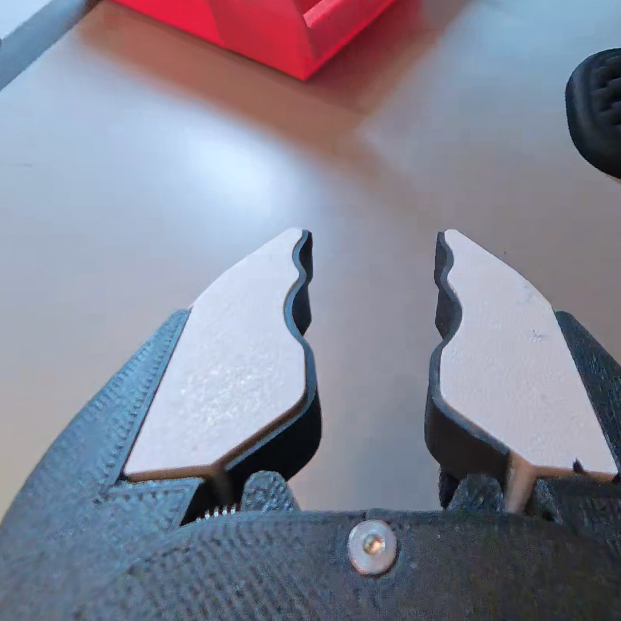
measured depth of the spot at pixel (x=433, y=85) (millimetres): 293
estimated depth of the spot at pixel (x=484, y=158) (millimetres): 258
the spot at pixel (x=421, y=394) distance from the spot at pixel (x=352, y=560) (millimetres): 163
measured depth of the spot at pixel (x=421, y=394) (millimetres): 207
closer to camera (the spot at pixel (x=35, y=597) vs the spot at pixel (x=360, y=401)): spot at pixel (x=35, y=597)
